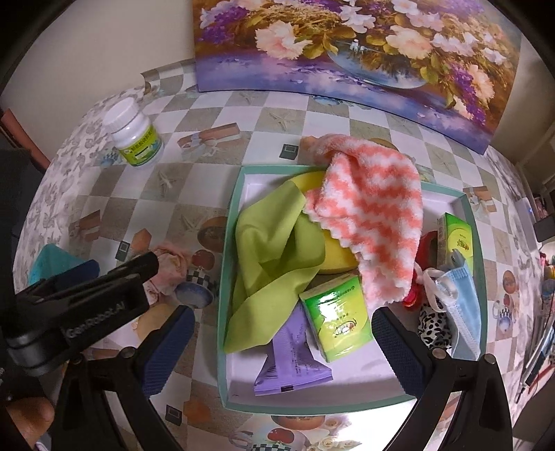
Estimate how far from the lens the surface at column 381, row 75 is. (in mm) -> 231 millimeters from the camera.
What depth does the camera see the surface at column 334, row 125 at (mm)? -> Approximately 266 millimeters.
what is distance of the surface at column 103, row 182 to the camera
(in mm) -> Around 247 millimeters.
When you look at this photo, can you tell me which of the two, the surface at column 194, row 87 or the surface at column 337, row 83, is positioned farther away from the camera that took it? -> That would be the surface at column 194, row 87.
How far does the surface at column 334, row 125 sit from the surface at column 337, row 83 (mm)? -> The distance is about 89 millimeters.
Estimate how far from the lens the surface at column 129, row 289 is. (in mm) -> 87 millimeters, roughly.
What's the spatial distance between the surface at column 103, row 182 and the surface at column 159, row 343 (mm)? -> It's about 332 millimeters.
